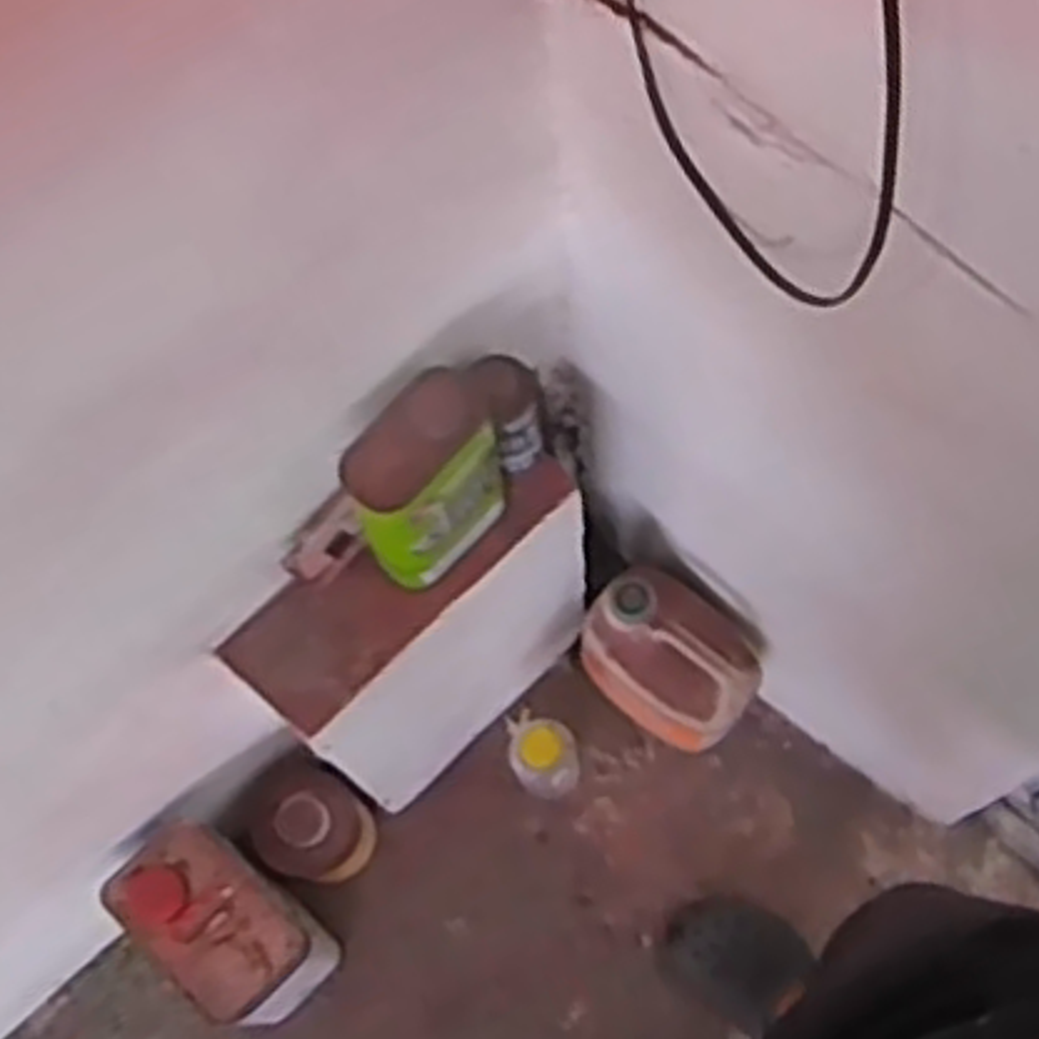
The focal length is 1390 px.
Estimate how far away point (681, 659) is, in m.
1.355
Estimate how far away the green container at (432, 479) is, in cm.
102.4
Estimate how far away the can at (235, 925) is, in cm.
133.4
